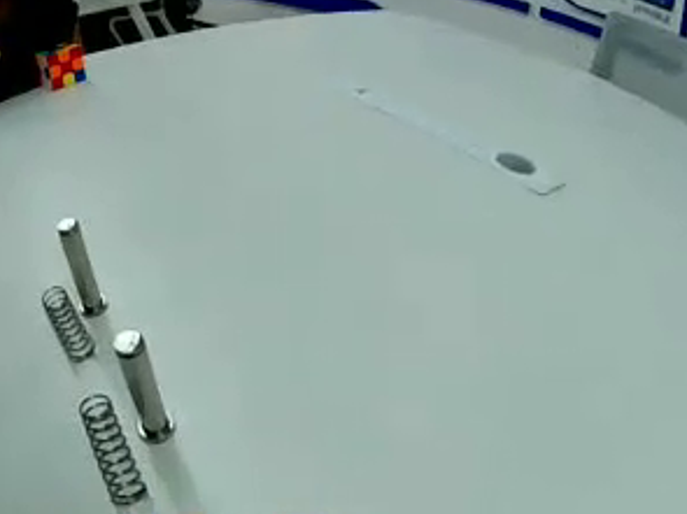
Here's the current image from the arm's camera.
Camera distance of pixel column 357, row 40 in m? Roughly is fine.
Approximately 0.80 m.

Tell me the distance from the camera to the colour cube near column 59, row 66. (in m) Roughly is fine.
Roughly 0.56 m.

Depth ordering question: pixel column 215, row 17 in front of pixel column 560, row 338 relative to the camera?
No

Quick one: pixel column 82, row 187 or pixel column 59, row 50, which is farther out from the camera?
Pixel column 59, row 50, I'd say.

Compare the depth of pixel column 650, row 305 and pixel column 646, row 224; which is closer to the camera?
Closer: pixel column 650, row 305

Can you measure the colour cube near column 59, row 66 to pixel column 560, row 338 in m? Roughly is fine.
Just about 0.67 m.

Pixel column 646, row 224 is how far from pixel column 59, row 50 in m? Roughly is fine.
The distance is about 0.73 m.

